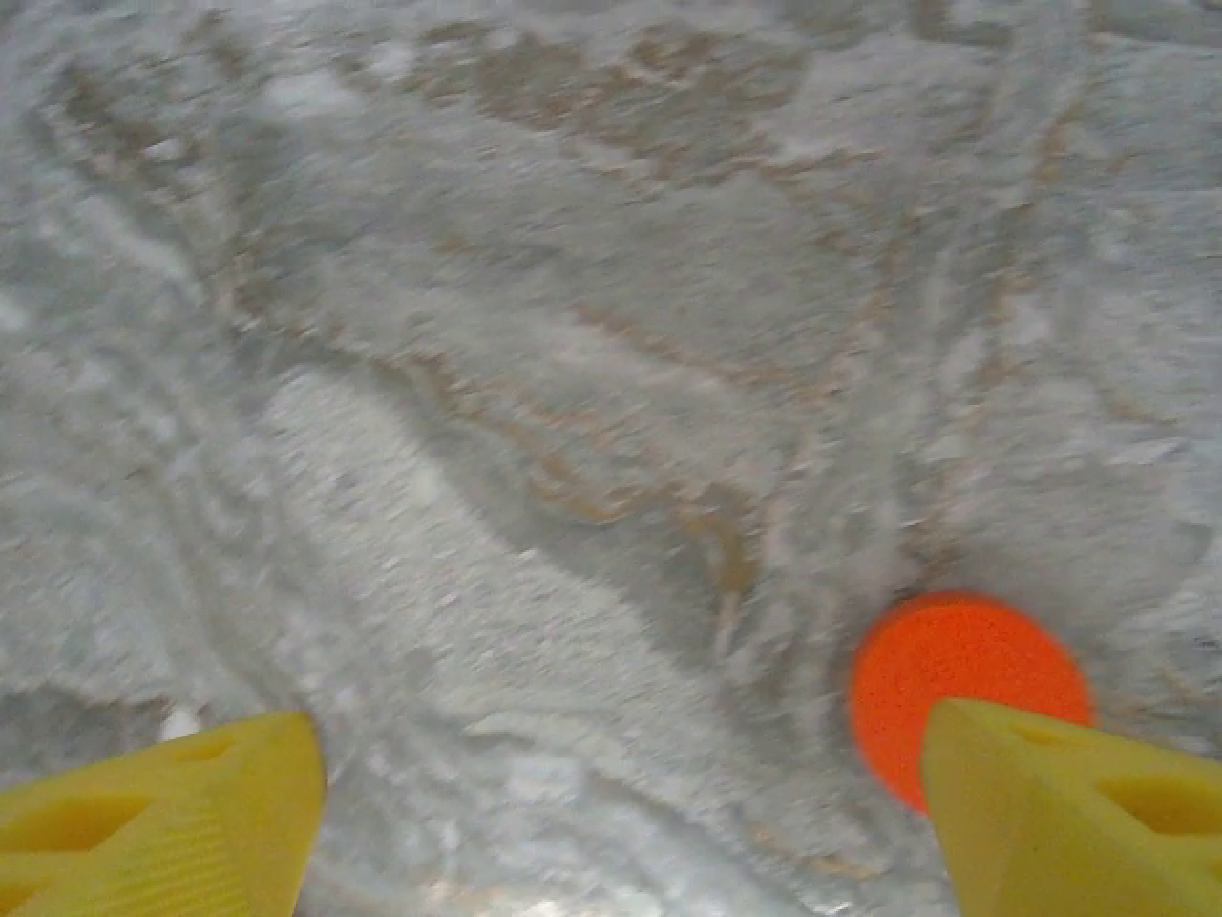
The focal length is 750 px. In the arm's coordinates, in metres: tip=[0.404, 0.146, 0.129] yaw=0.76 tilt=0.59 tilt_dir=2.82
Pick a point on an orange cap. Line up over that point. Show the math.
Orange cap: pixel (946, 673)
Going straight down, the gripper lands at: (747, 619)
Error right in the picture ≈ 0.047 m
Error up in the picture ≈ -0.009 m
Picture right, in the arm's axes = (cos(yaw), sin(yaw)) = (cos(0.76), sin(0.76)) = (0.725, 0.689)
Picture up, in the arm's axes = (-sin(yaw), cos(yaw)) = (-0.689, 0.725)
Move = error right × picture right + error up × picture up = 0.047 × (0.725, 0.689) + (-0.009) × (-0.689, 0.725) = (0.040, 0.026) m
Goal = tip + move = (0.404, 0.146) + (0.040, 0.026) = (0.444, 0.172) m
Distance to move = √(0.040² + 0.026²) = 0.048 m
Lined up before the move (within 0.02 m)? 0.048 ≥ 0.02, so no
